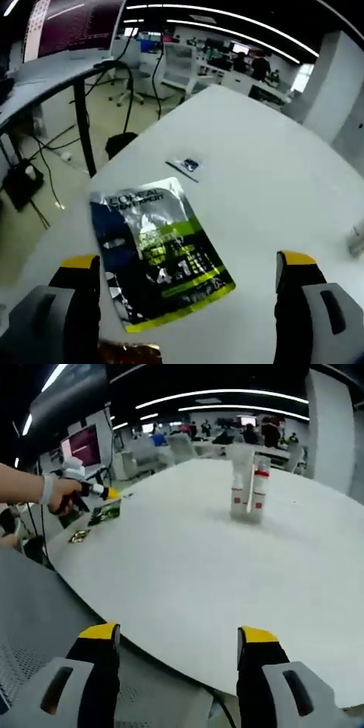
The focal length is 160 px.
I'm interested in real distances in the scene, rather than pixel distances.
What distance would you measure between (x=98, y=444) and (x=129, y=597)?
70.1cm

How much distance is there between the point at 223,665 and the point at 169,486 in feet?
2.048

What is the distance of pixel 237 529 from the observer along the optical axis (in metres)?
0.360

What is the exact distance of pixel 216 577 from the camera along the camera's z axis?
0.856ft

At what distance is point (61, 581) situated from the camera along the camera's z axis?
11.33 inches

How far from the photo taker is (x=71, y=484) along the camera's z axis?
296 millimetres

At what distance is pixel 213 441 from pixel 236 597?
2726 millimetres

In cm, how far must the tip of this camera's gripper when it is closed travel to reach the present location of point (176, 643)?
8.9

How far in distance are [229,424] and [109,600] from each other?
5.592 metres

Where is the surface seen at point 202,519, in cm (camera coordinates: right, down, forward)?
(5.3, -6.7, 40.3)

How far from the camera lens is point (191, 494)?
540mm

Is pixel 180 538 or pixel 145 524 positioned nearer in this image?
pixel 180 538

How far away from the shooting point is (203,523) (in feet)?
1.283

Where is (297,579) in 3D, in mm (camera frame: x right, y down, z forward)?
(214, 57, 235)

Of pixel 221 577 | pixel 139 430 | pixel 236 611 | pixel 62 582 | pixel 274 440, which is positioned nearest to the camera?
pixel 236 611

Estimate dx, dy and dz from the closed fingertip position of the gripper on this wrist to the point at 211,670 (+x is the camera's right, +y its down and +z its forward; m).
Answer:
(0.034, 0.088, 0.025)

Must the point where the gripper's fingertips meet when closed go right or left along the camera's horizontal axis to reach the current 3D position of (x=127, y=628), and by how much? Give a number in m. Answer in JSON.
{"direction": "left", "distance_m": 0.085}

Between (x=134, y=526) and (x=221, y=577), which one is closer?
(x=221, y=577)

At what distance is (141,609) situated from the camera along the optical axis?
227 millimetres

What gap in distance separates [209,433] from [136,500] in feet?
17.612

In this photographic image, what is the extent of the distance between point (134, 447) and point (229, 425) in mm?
3460

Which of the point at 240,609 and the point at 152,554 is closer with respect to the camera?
the point at 240,609

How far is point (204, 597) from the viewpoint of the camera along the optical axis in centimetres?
23.5

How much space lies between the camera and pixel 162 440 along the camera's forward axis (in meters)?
2.465

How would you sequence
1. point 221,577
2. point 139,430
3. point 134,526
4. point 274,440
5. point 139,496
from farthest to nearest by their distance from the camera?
point 139,430 > point 274,440 > point 139,496 > point 134,526 > point 221,577

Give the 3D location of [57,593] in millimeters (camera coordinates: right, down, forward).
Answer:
(-266, 99, 257)

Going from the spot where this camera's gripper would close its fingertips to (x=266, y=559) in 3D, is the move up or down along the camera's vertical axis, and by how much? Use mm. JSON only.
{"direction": "up", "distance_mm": 38}
